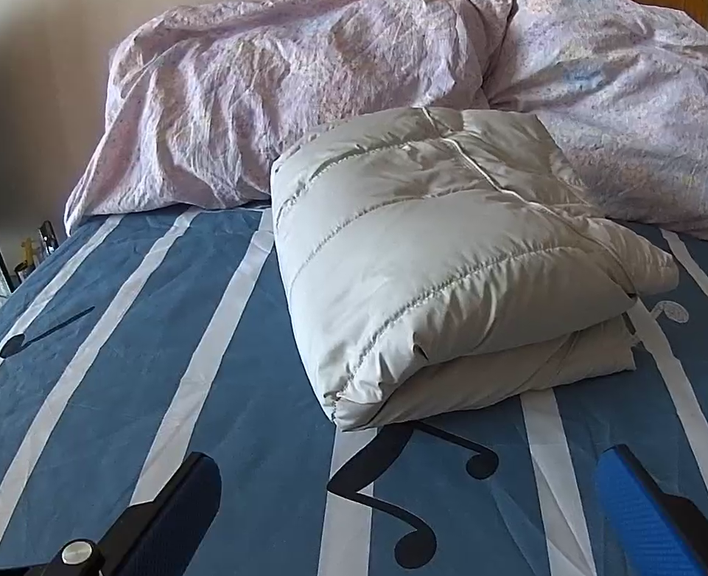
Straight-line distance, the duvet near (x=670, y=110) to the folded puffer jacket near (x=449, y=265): 0.455 m.
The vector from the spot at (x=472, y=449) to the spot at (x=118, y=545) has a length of 0.248 m.
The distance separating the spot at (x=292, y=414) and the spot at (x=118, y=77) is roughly 0.597 m.
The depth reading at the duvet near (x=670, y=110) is 0.450 m.
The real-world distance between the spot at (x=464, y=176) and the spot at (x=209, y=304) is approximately 0.259 m.
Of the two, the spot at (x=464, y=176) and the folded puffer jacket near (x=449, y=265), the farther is the spot at (x=464, y=176).
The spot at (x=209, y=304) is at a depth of 0.423 m.
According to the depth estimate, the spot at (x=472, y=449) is 0.276 m from the camera.
